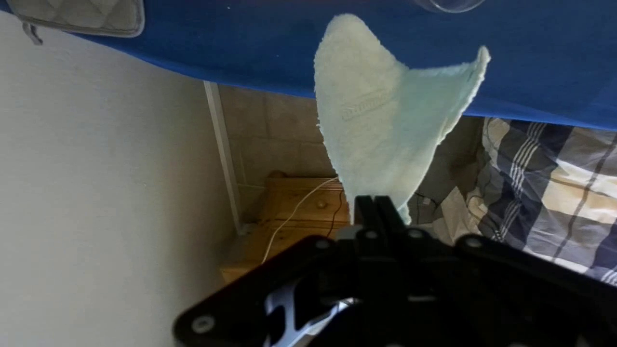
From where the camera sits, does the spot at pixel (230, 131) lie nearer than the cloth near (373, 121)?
No
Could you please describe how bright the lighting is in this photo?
The lighting is rather dim, with darker shadows towards the lower part of the photo.
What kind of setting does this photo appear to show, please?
It appears to be an indoor room in a home, with a plain pale wall and a tiled floor.
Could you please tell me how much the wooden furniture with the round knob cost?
Sorry, I can't tell from a photo.
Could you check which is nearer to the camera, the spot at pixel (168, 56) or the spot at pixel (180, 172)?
The spot at pixel (168, 56)
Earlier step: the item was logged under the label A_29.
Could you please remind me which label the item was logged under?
The item was logged under the label A_29.
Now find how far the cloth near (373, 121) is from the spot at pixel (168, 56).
Approx. 1.4 ft
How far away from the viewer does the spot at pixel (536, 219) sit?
Approx. 3.1 ft
